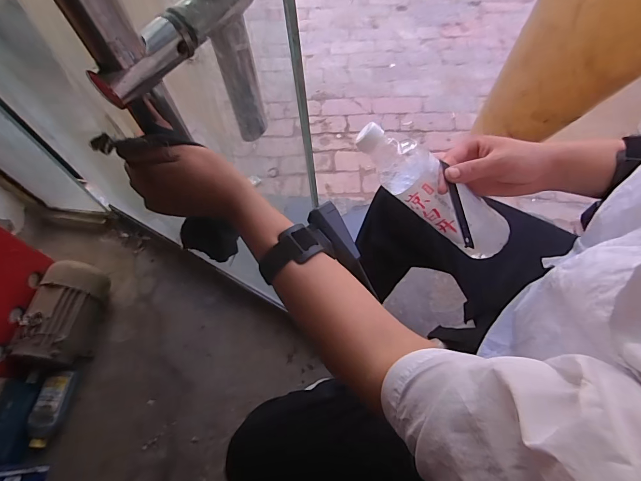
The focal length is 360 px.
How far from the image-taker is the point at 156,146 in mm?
326

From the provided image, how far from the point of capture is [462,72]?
1882 mm

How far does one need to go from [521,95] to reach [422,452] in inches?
30.54

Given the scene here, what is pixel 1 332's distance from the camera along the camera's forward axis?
39.57 inches

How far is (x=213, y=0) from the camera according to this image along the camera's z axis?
31.1cm

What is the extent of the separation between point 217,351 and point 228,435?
0.228 metres

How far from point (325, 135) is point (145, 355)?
3.883 ft

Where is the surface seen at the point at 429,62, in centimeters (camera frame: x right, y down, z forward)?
(58.7, -96.4, 194.7)

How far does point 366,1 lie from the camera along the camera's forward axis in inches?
91.04

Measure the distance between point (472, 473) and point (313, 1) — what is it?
273.7cm

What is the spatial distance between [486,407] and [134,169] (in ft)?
1.118

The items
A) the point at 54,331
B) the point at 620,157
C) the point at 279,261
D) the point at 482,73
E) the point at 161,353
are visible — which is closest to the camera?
the point at 279,261

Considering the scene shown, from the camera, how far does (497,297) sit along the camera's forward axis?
1.729 feet

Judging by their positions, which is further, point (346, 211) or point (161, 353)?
point (346, 211)

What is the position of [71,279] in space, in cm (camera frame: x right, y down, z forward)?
(-72.4, 11.2, 103.7)

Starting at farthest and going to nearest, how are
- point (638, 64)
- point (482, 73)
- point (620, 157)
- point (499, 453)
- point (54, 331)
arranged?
point (482, 73) → point (54, 331) → point (638, 64) → point (620, 157) → point (499, 453)

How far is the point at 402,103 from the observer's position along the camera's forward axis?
1781mm

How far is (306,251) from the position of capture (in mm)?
330

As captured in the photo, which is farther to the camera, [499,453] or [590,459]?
[499,453]

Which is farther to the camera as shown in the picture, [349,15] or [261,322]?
[349,15]

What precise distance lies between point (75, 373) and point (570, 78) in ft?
4.521

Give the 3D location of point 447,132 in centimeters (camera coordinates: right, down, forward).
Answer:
(58.1, -49.6, 165.3)

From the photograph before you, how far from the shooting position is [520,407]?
6.39 inches
